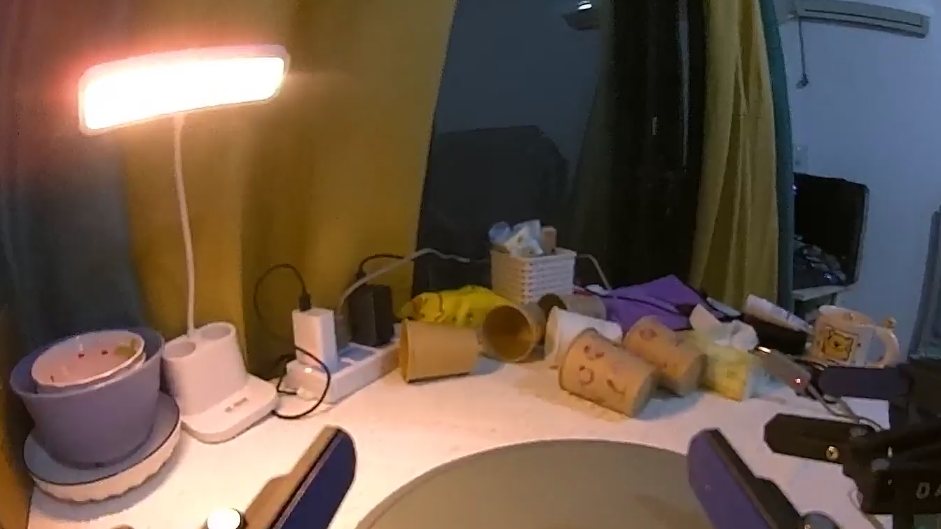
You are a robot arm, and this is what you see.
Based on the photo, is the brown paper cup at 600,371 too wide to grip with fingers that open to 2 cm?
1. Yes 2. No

1

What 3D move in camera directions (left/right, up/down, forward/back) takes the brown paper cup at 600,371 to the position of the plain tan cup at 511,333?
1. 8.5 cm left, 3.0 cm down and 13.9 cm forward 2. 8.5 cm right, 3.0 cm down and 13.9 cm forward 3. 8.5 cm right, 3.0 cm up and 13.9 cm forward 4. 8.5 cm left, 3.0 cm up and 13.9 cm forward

4

